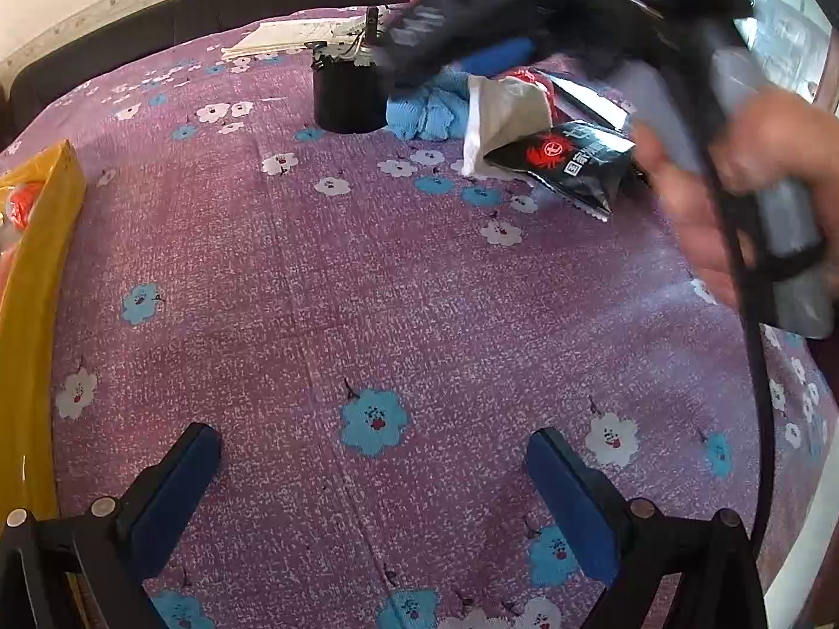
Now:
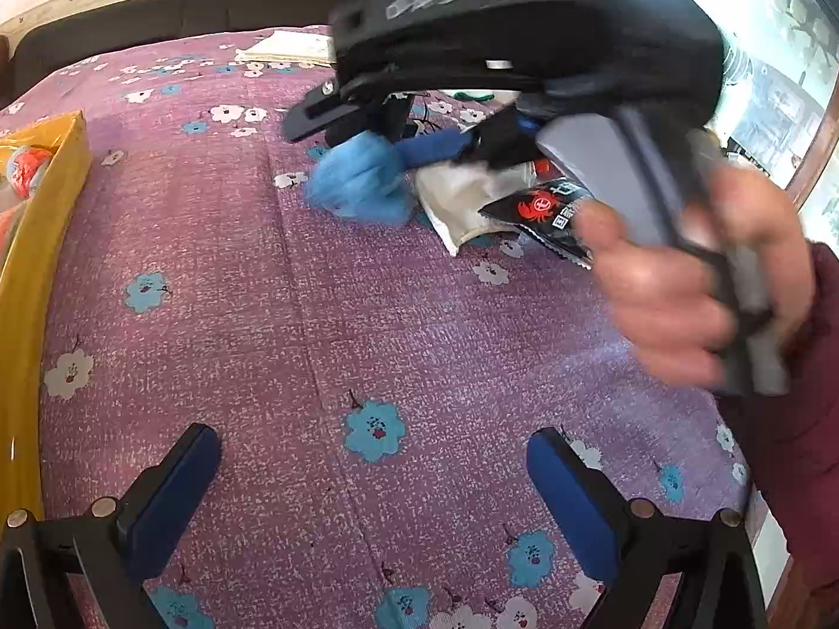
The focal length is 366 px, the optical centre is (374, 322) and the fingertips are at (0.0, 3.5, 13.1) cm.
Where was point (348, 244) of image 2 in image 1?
[341, 224]
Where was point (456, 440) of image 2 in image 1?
[466, 425]
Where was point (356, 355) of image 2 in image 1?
[351, 341]
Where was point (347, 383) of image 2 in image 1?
[342, 372]
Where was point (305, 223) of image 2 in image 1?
[296, 210]
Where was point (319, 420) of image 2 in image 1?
[313, 414]
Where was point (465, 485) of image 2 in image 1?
[478, 475]
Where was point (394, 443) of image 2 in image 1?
[394, 433]
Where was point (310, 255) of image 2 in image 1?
[301, 241]
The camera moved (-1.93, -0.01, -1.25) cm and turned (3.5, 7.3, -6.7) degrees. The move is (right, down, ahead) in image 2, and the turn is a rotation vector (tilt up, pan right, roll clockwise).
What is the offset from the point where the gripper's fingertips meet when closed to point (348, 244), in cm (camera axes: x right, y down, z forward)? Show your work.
Same point in image 1: (341, 224)
Lens distortion: small
With the camera's turn undone = (341, 224) rotated by (-3.5, -7.3, 6.7) degrees = (305, 240)
Parallax in x = 305 - 348 = -43 px
Pixels from centre = 305 - 374 = -69 px
Depth = (focal length · move right - pixels from centre · move ahead) / parallax = (366 · (-1.93) - (-69) · (-1.25)) / (-43) = (-706.38 - 86.25) / (-43) = -792.63 / (-43) = 18.4 cm
Right of the camera = (x - centre x) · depth / focal length = (348 - 374) · 18.4 / 366 = -1.3 cm
Down from the camera = (y - centre y) · depth / focal length = (244 - 322) · 18.4 / 366 = -3.9 cm
From the fingertips = (right, down, depth) - fingertips = (-1.3, -3.9, 18.4) - (0.0, 3.5, 13.1) = (-1.3, -7.4, 5.3) cm
Would the fingertips close on that exact spot? no
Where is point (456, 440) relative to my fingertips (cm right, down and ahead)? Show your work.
Same point in image 1: (466, 425)
Lens distortion: small
With the camera's turn undone = (466, 425) rotated by (-3.5, -7.3, 6.7) degrees = (405, 454)
Parallax in x = 405 - 456 = -51 px
Pixels from centre = 405 - 374 = 31 px
Depth = (focal length · move right - pixels from centre · move ahead) / parallax = (366 · (-1.93) - 31 · (-1.25)) / (-51) = (-706.38 - (-38.75)) / (-51) = -667.63 / (-51) = 13.1 cm
Right of the camera ≈ 3.1 cm
Down from the camera ≈ 4.5 cm
From the fingertips = (right, down, depth) - fingertips = (3.1, 4.5, 13.1) - (0.0, 3.5, 13.1) = (3.1, 1.0, 0.0) cm
Would the fingertips close on that exact spot? maybe
